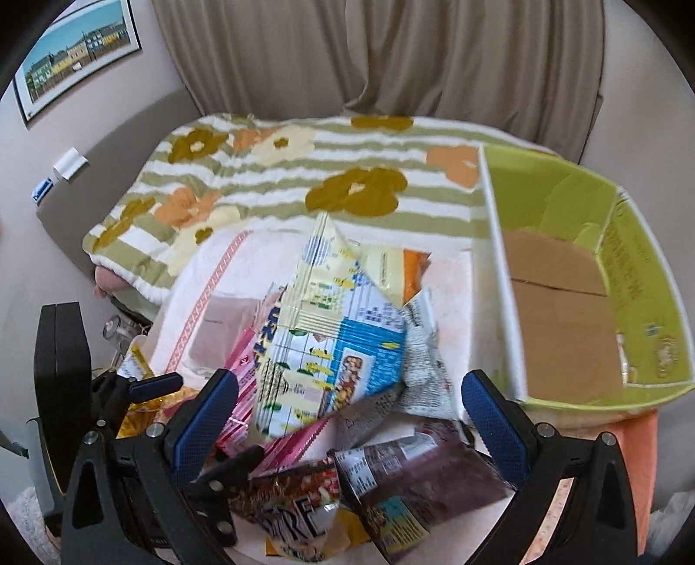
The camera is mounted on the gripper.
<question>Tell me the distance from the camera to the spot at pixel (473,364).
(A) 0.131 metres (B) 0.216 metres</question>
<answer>B</answer>
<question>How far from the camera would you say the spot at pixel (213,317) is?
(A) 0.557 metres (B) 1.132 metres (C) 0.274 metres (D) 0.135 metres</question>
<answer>C</answer>
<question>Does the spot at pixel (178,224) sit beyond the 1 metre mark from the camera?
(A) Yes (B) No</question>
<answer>B</answer>
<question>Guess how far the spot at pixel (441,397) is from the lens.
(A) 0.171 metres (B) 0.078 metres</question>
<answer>A</answer>
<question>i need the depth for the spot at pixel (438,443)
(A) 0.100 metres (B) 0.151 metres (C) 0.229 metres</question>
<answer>B</answer>
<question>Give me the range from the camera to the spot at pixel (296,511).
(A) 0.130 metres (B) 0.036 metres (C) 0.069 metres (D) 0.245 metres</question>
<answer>A</answer>
